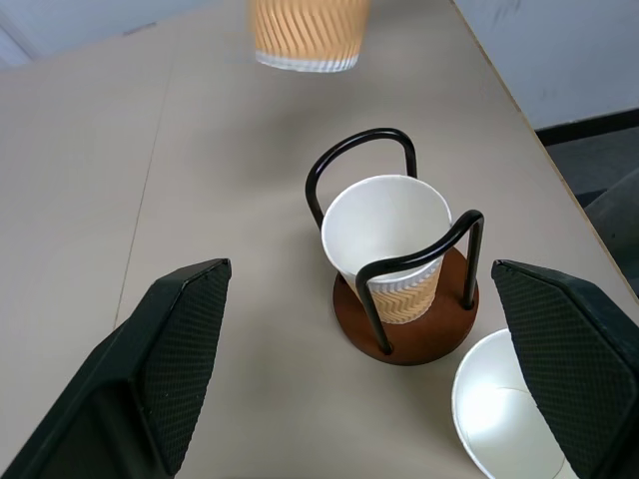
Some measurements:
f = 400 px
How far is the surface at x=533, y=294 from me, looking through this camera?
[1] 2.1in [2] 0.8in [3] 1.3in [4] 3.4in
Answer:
4
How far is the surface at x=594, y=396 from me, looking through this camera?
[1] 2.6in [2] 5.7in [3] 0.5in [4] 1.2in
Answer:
1
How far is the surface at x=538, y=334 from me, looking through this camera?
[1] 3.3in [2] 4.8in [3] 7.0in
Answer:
1
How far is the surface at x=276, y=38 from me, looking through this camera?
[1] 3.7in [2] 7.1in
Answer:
2
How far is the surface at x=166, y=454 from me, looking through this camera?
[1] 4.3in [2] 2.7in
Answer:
2
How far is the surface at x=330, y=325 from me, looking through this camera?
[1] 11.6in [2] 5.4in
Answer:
1
